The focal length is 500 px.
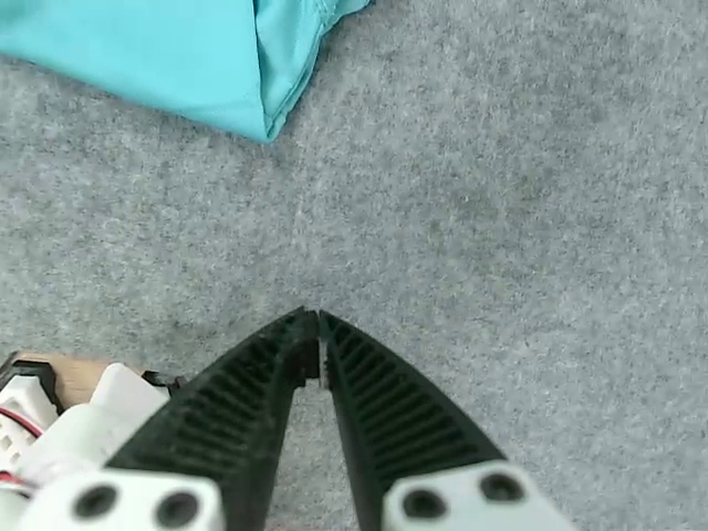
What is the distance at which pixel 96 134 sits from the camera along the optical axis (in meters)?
0.216

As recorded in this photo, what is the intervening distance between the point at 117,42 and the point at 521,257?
22.2 centimetres

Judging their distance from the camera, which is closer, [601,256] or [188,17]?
[188,17]

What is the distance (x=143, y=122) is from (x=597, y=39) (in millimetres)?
234

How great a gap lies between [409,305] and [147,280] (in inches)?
5.21

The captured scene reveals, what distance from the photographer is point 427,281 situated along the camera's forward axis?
270 mm

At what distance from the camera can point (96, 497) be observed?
0.241 feet

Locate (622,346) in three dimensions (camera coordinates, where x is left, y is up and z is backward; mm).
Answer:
(-171, -55, -316)

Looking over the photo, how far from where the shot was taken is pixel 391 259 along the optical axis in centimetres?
26.2

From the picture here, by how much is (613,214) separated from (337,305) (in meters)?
0.170

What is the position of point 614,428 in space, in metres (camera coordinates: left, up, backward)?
(-0.172, -0.110, -0.327)

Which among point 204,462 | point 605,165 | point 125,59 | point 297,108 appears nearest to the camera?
point 204,462

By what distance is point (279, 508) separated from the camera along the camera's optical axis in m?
0.275

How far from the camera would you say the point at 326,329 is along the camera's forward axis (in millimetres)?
130

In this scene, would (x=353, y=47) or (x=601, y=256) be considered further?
(x=601, y=256)

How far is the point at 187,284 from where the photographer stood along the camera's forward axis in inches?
9.33

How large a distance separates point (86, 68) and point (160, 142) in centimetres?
4.0

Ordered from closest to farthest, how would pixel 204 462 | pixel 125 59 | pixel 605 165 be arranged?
pixel 204 462
pixel 125 59
pixel 605 165

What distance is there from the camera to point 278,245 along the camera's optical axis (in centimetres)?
24.5

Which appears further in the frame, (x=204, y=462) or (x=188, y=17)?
(x=188, y=17)

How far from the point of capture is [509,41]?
0.836 feet

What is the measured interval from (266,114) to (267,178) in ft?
0.104

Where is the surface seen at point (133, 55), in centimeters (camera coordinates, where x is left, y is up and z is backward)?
(8.5, 8.1, -20.0)
